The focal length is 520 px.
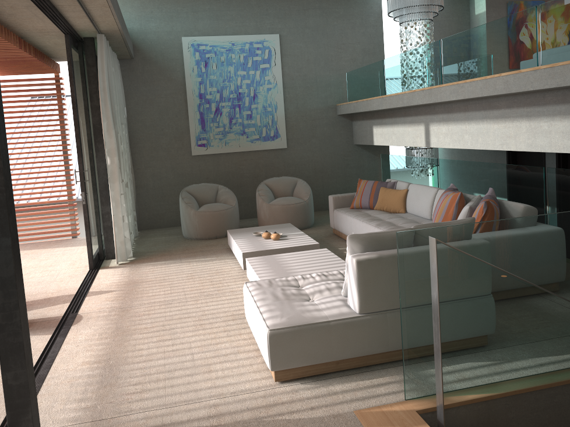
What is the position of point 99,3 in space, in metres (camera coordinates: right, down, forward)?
(-1.84, -2.07, 4.94)

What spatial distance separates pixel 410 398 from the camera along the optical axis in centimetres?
305

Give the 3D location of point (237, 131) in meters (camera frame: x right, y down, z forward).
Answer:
(-0.85, -1.46, 9.11)

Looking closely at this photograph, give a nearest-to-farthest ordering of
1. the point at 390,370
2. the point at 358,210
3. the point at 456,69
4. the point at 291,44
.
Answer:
the point at 390,370, the point at 456,69, the point at 358,210, the point at 291,44

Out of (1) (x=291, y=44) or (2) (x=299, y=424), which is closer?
(2) (x=299, y=424)

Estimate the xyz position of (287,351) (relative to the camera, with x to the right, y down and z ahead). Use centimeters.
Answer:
(1, 85, 326)

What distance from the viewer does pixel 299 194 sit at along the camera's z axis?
830 centimetres

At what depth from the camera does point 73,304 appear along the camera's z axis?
17.1ft

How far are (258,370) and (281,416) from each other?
1.93ft

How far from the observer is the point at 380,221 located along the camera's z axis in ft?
20.3

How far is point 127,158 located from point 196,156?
56.7 inches

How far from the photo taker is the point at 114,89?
6847 mm

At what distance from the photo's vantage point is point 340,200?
740cm

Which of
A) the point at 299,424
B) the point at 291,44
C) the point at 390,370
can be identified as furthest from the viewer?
the point at 291,44

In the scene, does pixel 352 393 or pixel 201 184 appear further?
pixel 201 184

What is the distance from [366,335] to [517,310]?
920 millimetres

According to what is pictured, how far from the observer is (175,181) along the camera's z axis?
9030 mm

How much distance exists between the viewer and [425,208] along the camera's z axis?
6.18 meters

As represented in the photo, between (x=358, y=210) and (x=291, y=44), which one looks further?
(x=291, y=44)

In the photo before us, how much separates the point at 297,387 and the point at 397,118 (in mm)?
5365

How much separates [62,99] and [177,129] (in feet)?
6.39

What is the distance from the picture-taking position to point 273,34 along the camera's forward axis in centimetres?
900

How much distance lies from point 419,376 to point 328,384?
1.88 ft
